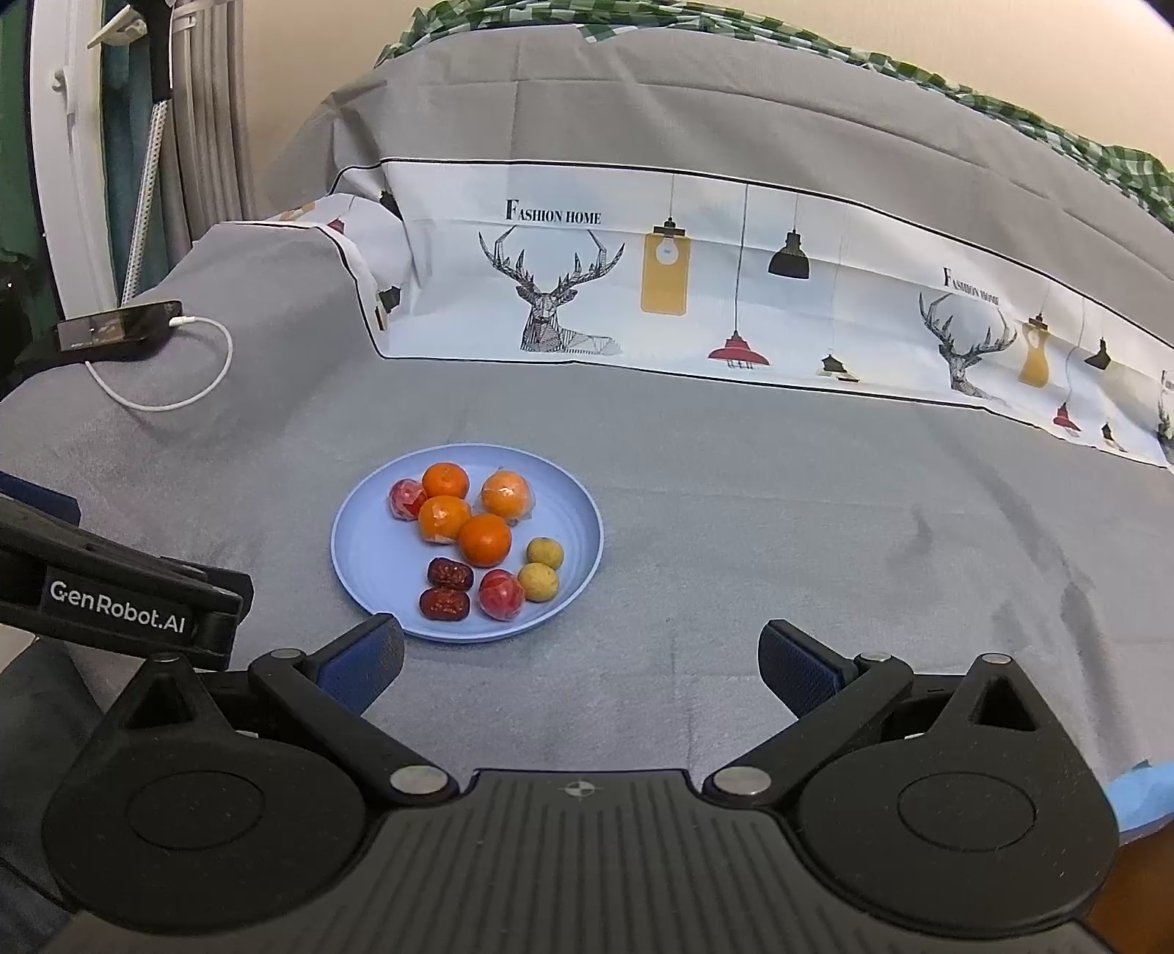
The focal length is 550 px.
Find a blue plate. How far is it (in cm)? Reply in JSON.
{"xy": [381, 558], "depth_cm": 38.4}
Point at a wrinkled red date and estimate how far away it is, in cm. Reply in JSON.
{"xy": [438, 604], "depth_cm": 34.5}
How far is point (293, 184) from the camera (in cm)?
68.7
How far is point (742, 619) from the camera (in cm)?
37.0
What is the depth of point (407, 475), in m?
0.45
